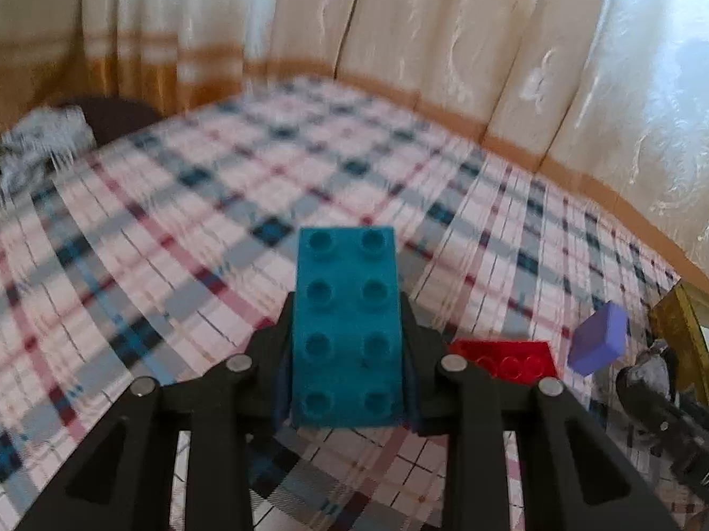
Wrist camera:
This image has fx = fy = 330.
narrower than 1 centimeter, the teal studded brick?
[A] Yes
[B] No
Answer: [B] No
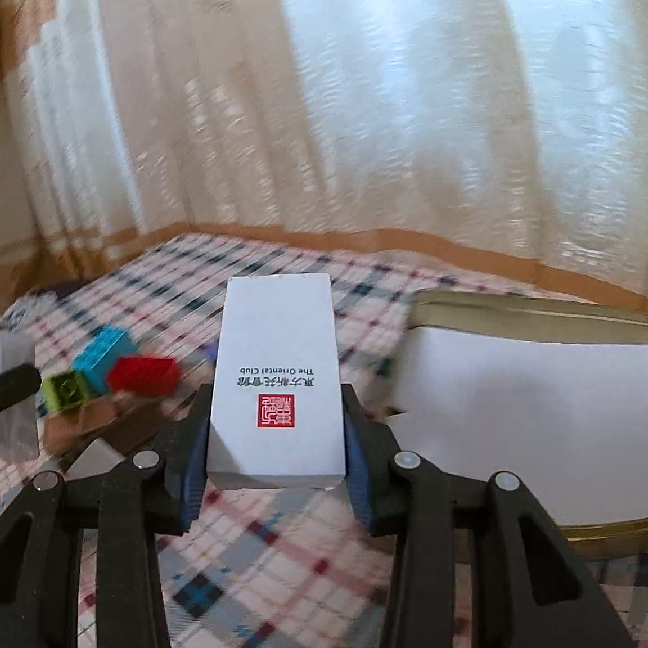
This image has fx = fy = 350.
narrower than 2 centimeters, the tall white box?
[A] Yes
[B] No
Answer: [B] No
